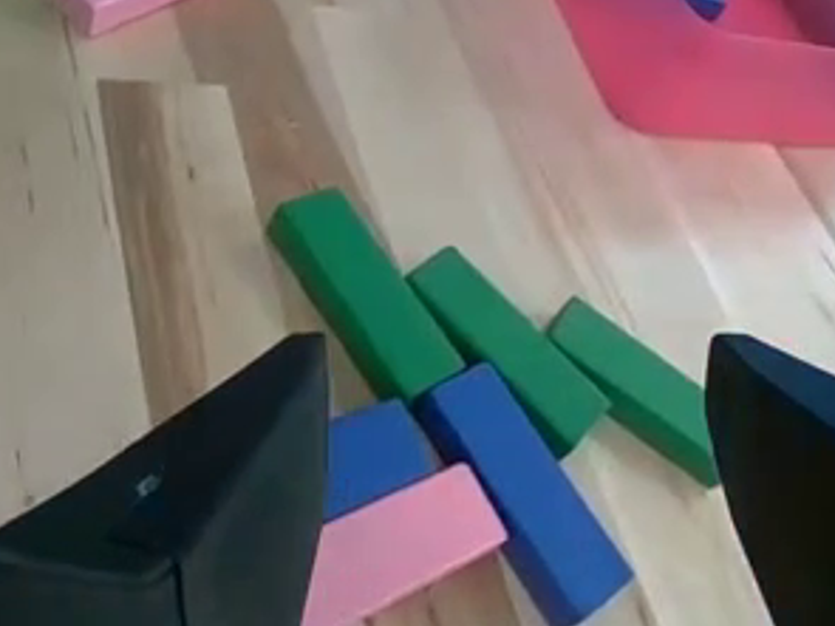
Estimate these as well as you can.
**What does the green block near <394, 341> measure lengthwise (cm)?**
7.3 cm.

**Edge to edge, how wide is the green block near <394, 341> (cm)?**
I'd estimate 2.5 cm.

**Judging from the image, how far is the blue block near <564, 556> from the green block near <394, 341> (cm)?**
7.7 cm or so.

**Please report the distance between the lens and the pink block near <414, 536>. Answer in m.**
I'd say 0.239 m.

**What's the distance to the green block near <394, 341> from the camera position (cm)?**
27.5 cm or so.

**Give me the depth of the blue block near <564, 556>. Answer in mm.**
I'd estimate 251 mm.

